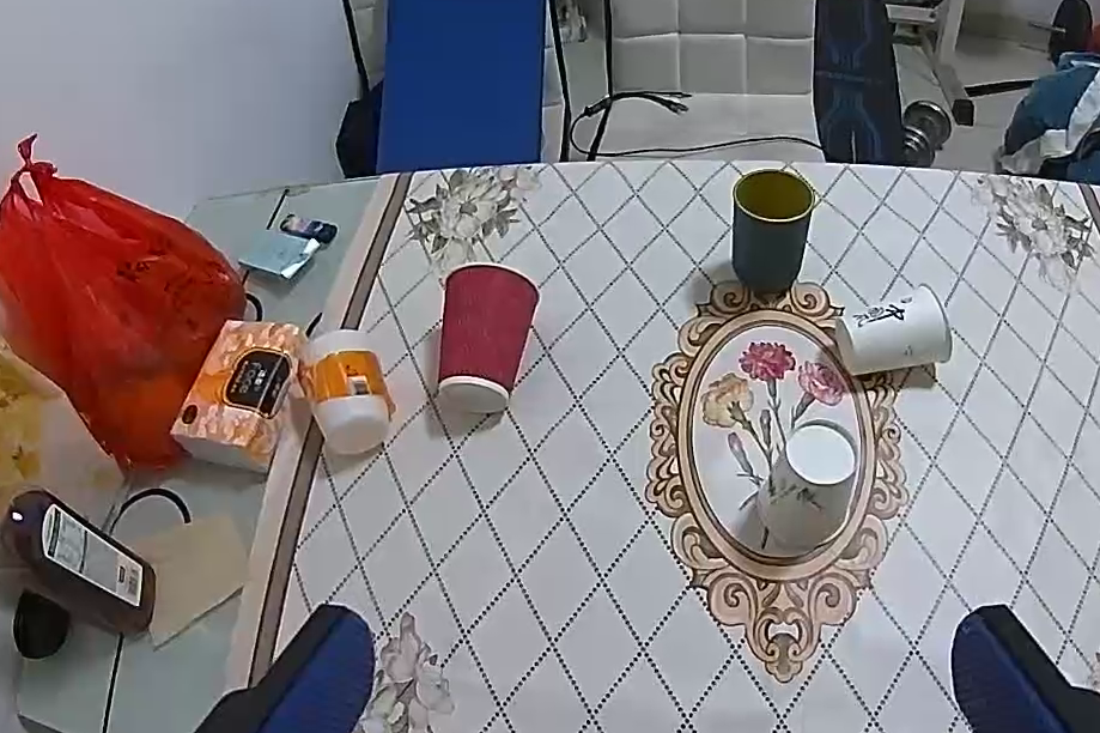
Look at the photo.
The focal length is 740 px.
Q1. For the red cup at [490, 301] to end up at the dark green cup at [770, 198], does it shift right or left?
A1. Right.

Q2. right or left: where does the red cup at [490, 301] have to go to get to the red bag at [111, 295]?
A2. Left.

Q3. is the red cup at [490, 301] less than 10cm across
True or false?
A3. True.

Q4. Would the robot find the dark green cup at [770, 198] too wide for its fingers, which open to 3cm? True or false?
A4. True.

